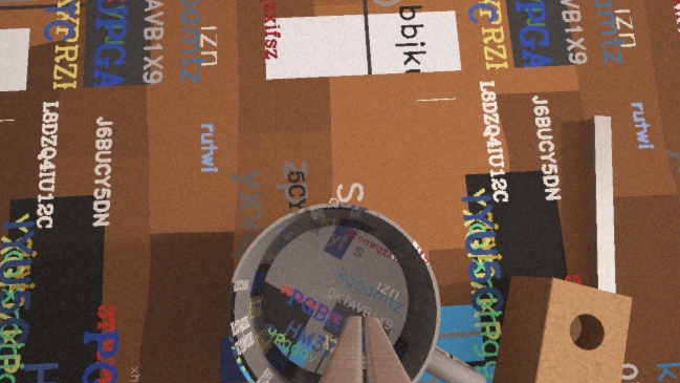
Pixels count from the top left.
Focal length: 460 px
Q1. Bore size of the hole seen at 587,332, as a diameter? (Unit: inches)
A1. 0.6 in

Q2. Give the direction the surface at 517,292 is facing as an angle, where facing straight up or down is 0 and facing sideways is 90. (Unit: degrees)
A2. 90 deg

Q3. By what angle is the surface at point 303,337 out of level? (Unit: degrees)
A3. 0 deg

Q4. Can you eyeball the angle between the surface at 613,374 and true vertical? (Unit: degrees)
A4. 90 deg

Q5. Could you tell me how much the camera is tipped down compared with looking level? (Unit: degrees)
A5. 80 deg

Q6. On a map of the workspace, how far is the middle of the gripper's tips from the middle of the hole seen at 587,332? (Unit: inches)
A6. 4.2 in

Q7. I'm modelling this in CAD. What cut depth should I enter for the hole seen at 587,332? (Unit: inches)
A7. 0.8 in

